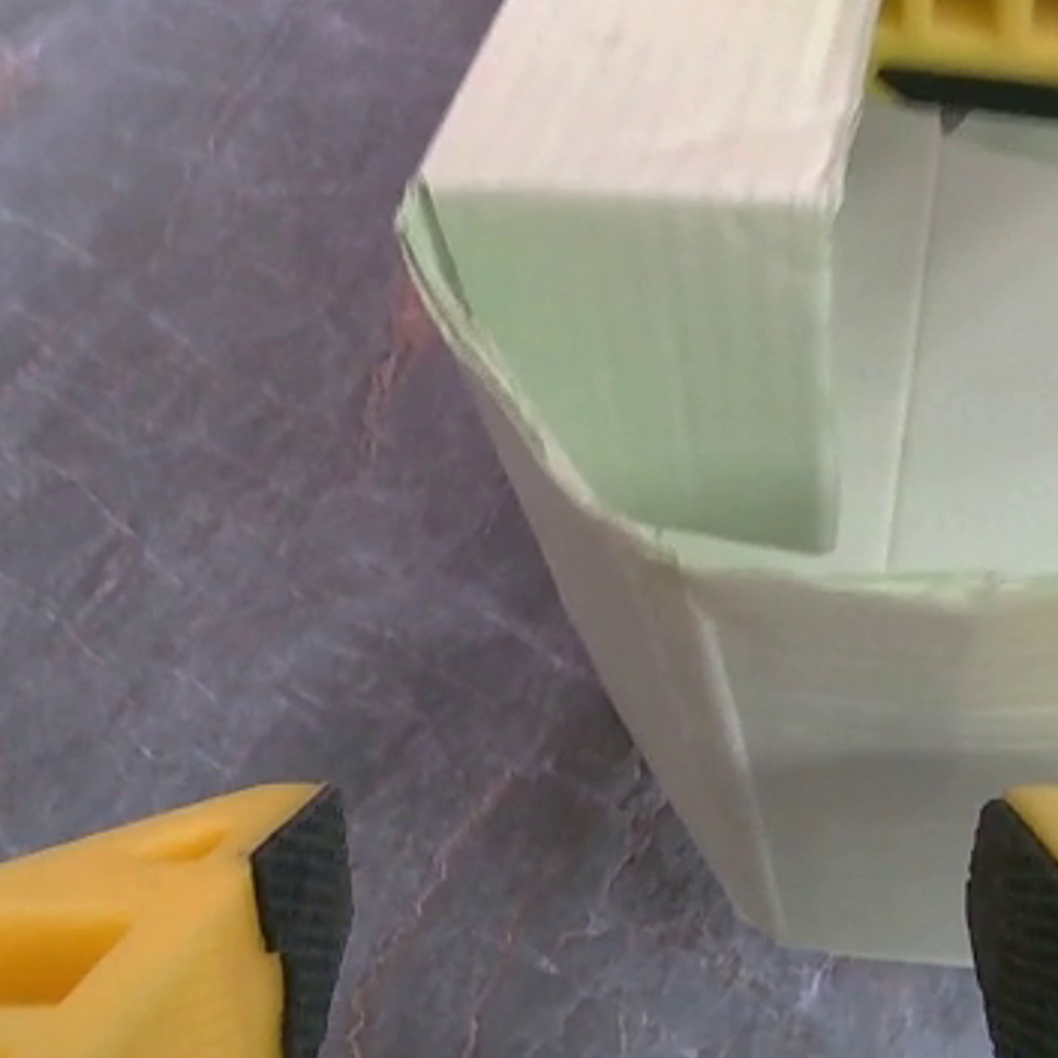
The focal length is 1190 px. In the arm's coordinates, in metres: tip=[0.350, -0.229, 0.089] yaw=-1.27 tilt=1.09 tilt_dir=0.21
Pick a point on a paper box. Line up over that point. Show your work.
Paper box: pixel (680, 175)
Going straight down, the gripper lands at: (577, 1006)
Gap right in the picture ≈ -0.002 m
Gap up in the picture ≈ 0.048 m
Picture right, in the arm's axes = (cos(yaw), sin(yaw)) = (cos(-1.27), sin(-1.27)) = (0.296, -0.955)
Picture up, in the arm's axes = (-sin(yaw), cos(yaw)) = (0.955, 0.296)
Move = gap right × picture right + gap up × picture up = -0.002 × (0.296, -0.955) + 0.048 × (0.955, 0.296) = (0.045, 0.016) m
Goal = tip + move = (0.350, -0.229) + (0.045, 0.016) = (0.395, -0.213) m
Distance to move = √(0.045² + 0.016²) = 0.048 m
Lined up before moving (within 0.02 m)? 0.048 ≥ 0.02, so no
